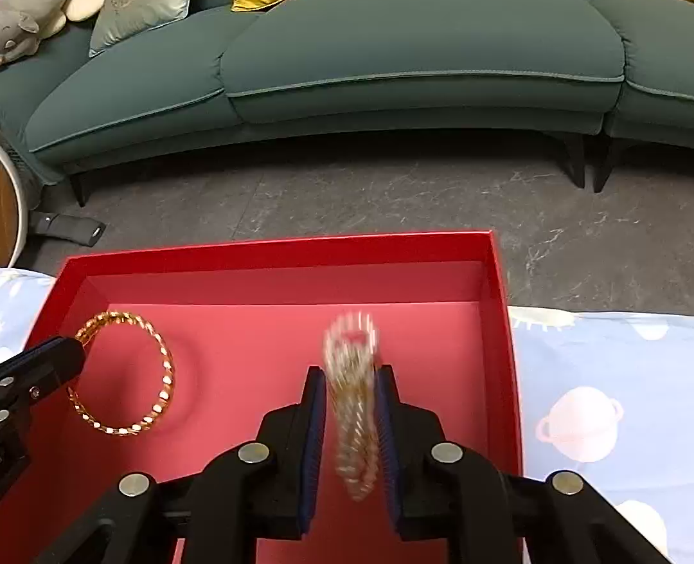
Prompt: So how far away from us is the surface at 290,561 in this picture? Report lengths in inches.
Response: 5.2 in

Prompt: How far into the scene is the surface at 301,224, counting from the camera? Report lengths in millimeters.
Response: 824 mm

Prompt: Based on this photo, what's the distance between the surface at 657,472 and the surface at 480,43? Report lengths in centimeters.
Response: 58.9 cm

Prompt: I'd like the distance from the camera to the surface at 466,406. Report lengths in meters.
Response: 0.160 m

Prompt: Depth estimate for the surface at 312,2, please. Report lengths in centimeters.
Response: 64.2 cm

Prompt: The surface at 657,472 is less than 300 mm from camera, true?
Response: yes

